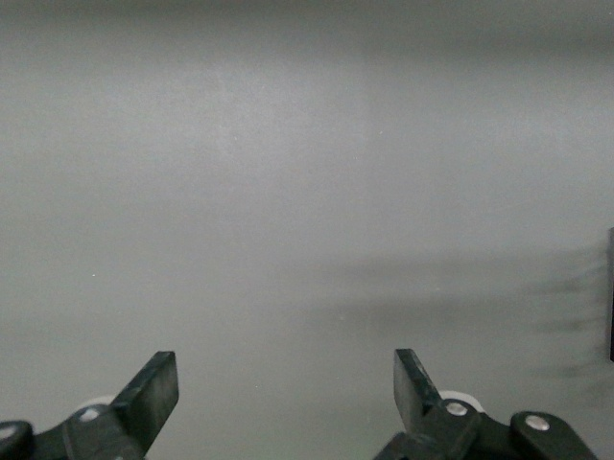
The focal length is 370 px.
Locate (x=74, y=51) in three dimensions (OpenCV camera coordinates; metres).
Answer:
(-0.341, -0.265, 0.534)

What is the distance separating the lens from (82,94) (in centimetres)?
54.3

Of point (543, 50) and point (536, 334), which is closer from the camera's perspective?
point (543, 50)

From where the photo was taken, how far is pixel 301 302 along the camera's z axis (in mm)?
589

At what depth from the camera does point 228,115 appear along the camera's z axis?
1.789ft

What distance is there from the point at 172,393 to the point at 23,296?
1.984ft

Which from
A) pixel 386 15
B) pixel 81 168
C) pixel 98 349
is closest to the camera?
pixel 386 15

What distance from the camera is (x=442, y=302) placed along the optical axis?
1.923ft

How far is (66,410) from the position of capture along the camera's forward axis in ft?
2.046

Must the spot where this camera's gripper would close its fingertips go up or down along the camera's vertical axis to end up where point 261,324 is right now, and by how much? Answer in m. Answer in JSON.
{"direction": "down", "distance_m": 0.082}

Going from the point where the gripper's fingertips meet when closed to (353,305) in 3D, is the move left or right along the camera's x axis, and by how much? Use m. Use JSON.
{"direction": "right", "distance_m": 0.079}

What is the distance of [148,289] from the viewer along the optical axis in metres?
0.589

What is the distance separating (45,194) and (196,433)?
1.504ft

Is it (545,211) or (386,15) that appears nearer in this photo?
(386,15)

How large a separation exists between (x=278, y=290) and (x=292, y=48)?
1.184 ft

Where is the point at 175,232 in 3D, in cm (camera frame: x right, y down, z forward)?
(-20.8, -0.3, 57.4)

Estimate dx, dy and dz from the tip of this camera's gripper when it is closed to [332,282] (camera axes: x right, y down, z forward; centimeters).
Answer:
(4.5, 1.3, 41.9)

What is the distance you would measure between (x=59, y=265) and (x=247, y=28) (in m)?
0.466

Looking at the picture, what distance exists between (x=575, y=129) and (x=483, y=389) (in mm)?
429

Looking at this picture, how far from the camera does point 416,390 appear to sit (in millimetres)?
116

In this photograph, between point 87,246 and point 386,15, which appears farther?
point 87,246

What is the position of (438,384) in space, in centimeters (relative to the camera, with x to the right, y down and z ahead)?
(21.2, 24.8, 60.8)

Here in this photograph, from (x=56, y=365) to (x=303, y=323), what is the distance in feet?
1.372

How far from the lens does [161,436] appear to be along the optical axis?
0.629m

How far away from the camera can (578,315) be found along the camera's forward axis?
0.587 meters

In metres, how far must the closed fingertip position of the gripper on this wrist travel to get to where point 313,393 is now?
0.492

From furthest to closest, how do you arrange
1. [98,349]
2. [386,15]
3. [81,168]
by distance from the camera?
[98,349]
[81,168]
[386,15]
